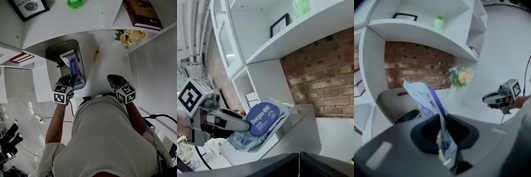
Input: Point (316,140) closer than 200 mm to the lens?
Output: No
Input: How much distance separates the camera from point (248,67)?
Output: 533 mm
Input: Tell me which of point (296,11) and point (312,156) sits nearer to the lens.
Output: Point (312,156)
